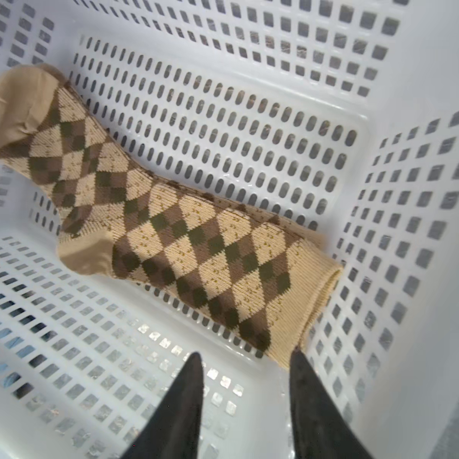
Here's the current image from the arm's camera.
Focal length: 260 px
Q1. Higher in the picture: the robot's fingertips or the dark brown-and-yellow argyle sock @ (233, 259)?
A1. the dark brown-and-yellow argyle sock @ (233, 259)

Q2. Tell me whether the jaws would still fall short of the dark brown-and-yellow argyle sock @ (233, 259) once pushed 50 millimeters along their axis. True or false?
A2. true

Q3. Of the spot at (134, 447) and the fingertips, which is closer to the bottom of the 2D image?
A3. the spot at (134, 447)

